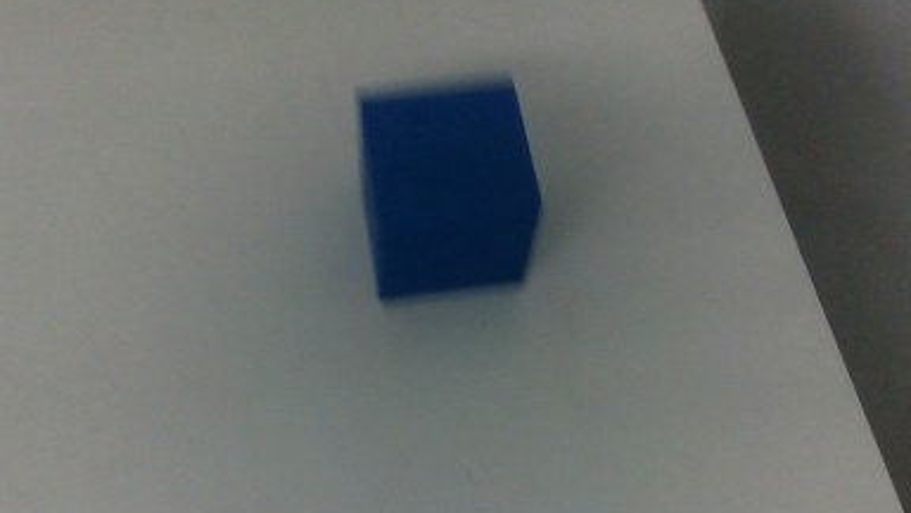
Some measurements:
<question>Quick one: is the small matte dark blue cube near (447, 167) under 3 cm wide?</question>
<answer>Nope.</answer>
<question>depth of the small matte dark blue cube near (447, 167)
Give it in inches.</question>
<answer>About 12.6 in.</answer>
